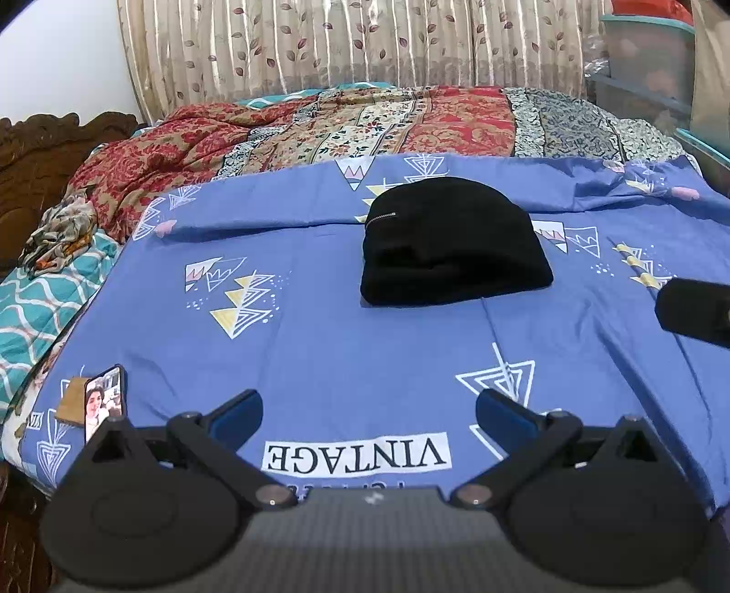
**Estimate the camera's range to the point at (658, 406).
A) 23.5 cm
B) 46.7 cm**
A) 23.5 cm

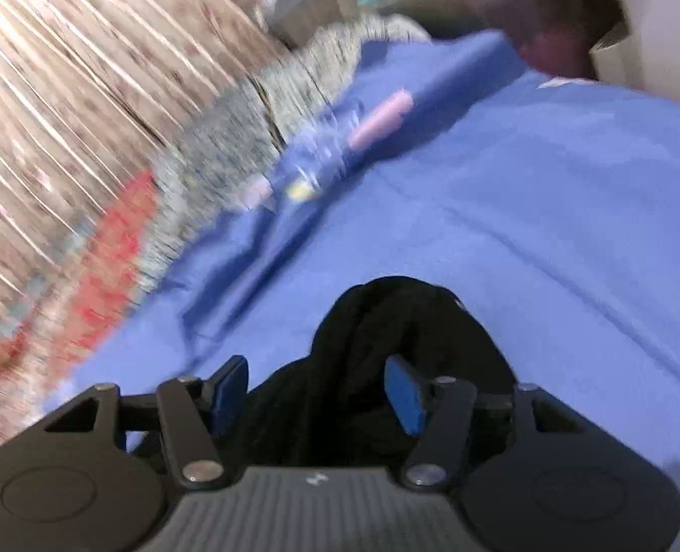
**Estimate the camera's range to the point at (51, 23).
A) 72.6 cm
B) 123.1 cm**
A) 72.6 cm

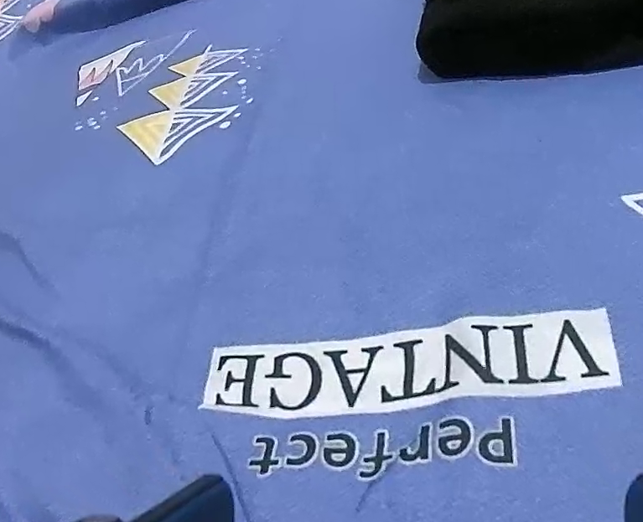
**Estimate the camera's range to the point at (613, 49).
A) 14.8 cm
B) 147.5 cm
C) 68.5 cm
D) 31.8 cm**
D) 31.8 cm

